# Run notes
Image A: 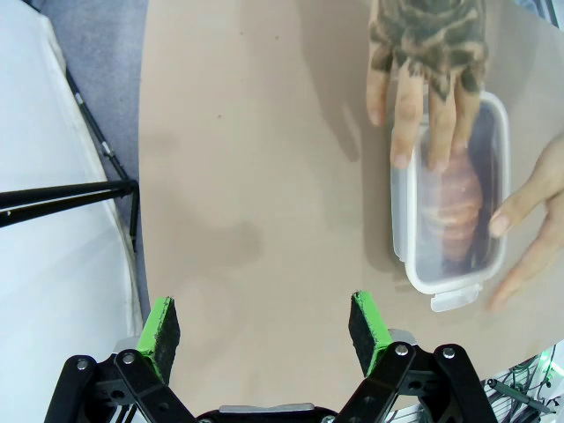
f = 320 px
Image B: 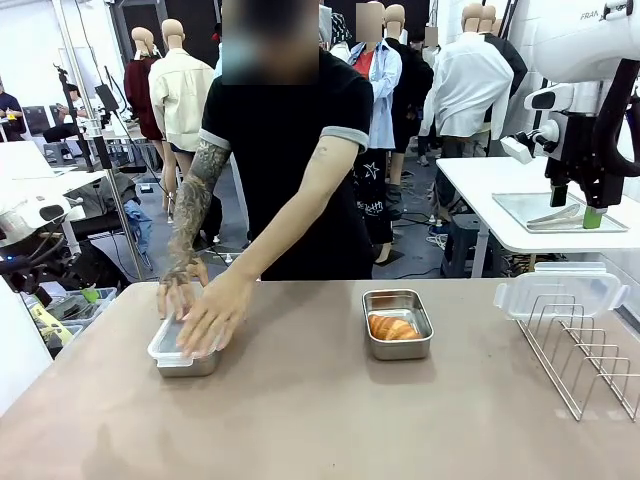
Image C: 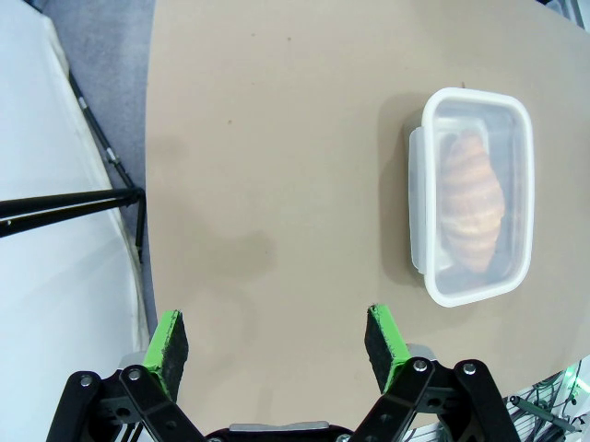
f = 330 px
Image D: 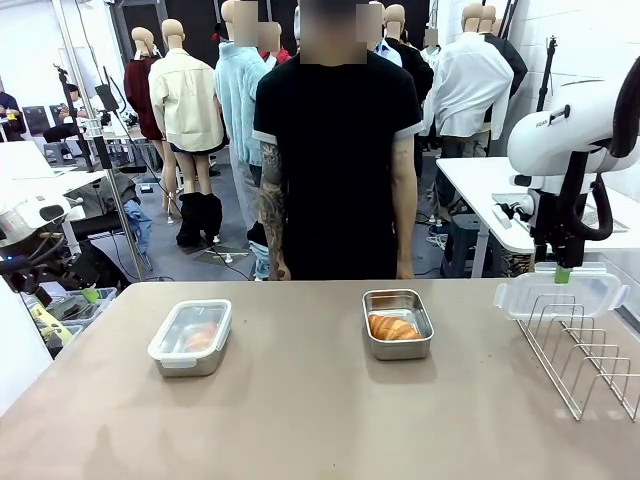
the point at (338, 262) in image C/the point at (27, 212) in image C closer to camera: The point at (338, 262) in image C.
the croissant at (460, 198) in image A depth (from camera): 29.3 cm.
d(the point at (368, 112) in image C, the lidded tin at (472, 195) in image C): 14.6 cm.
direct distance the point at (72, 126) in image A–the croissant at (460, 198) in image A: 116.1 cm.
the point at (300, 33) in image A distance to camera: 27.9 cm.
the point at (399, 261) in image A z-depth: 33.2 cm.
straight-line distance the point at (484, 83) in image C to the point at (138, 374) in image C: 39.8 cm.
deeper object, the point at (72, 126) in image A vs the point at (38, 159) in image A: The point at (72, 126) in image A.
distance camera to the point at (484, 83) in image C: 30.9 cm.
